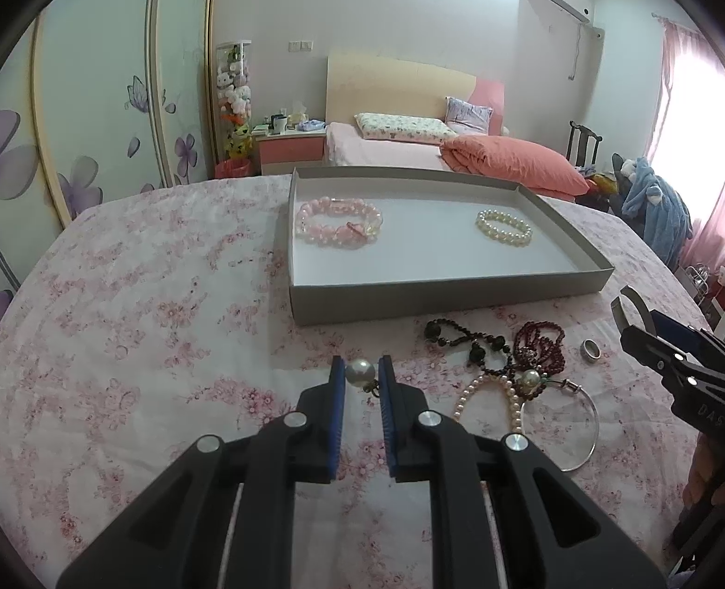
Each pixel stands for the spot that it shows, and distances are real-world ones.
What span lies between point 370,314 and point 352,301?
19 mm

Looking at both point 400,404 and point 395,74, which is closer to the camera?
point 400,404

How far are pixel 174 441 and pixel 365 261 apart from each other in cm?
19.3

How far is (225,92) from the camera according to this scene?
54.90 inches

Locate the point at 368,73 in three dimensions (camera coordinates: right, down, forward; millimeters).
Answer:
(43, -1587, 1604)

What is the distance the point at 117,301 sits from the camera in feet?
0.59

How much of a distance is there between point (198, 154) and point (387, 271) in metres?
1.95

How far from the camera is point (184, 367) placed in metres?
0.15

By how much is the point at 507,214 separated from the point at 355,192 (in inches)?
8.08

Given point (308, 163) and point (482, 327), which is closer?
point (482, 327)

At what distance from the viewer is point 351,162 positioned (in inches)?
49.45

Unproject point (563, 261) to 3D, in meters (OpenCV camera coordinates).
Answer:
(0.236, -0.039, 0.273)

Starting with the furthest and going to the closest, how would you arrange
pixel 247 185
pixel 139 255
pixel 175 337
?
pixel 247 185 > pixel 139 255 > pixel 175 337

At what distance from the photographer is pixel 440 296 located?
0.18 meters

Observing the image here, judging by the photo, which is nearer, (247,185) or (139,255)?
(139,255)

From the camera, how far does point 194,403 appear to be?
0.13 metres

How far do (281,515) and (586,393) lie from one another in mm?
213

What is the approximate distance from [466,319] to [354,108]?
2.10 metres

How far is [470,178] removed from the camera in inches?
13.65

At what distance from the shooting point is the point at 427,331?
0.590 feet

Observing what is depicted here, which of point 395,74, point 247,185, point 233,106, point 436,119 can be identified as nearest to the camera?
point 247,185

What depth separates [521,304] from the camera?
0.704 ft

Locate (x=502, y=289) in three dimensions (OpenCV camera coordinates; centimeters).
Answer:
(10.3, -0.4, 19.3)
